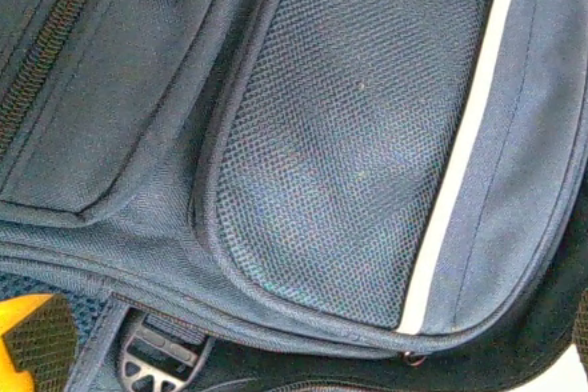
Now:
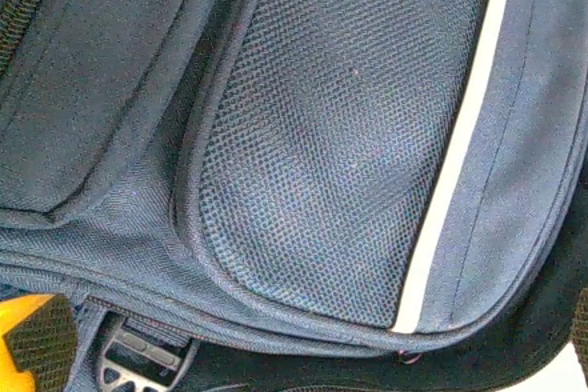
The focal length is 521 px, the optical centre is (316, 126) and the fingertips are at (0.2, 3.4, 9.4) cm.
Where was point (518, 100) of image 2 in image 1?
[518, 113]
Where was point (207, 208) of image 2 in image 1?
[224, 211]
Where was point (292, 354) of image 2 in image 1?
[302, 353]
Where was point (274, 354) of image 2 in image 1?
[284, 352]
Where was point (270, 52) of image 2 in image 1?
[282, 67]
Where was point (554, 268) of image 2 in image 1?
[556, 273]
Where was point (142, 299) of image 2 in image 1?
[161, 296]
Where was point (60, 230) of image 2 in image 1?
[89, 229]
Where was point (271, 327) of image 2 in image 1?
[282, 326]
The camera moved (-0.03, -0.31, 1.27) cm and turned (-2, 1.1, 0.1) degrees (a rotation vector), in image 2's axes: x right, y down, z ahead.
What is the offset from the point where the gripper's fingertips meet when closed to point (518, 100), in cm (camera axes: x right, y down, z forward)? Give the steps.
Same point in image 1: (518, 113)
Lens distortion: small
Corrected for the turn = (518, 113) rotated by (2, -1.1, -0.1) degrees = (507, 95)
Disparity in x = 507 - 518 = -11 px
Pixels from centre = 507 - 316 = 191 px
Depth = (focal length * move right - pixels from centre * move ahead) / disparity = (521 * (-0.03) - 191 * 1.27) / (-11) = (-15.63 - 242.57) / (-11) = -258.2 / (-11) = 23.5 cm
Right of the camera = (x - centre x) * depth / focal length = (518 - 316) * 23.5 / 521 = 9.1 cm
Down from the camera = (y - centre y) * depth / focal length = (100 - 126) * 23.5 / 521 = -1.2 cm
From the fingertips = (right, down, depth) - fingertips = (9.1, -1.2, 23.5) - (0.2, 3.4, 9.4) = (8.9, -4.6, 14.1) cm
Would closing now pinch that exact spot? no
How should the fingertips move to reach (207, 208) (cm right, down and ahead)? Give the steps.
Same point in image 1: (224, 211)
Lens distortion: small
Corrected for the turn = (224, 211) rotated by (2, -1.1, -0.1) degrees = (214, 193)
Disparity in y = 193 - 208 = -15 px
Pixels from centre = 193 - 126 = 67 px
Depth = (focal length * move down - pixels from centre * move ahead) / disparity = (521 * (-0.31) - 67 * 1.27) / (-15) = (-161.51 - 85.09) / (-15) = -246.6 / (-15) = 16.4 cm
Right of the camera = (x - centre x) * depth / focal length = (207 - 316) * 16.4 / 521 = -3.4 cm
Down from the camera = (y - centre y) * depth / focal length = (208 - 126) * 16.4 / 521 = 2.6 cm
From the fingertips = (right, down, depth) - fingertips = (-3.4, 2.6, 16.4) - (0.2, 3.4, 9.4) = (-3.6, -0.8, 7.0) cm
Would closing now pinch that exact spot? no
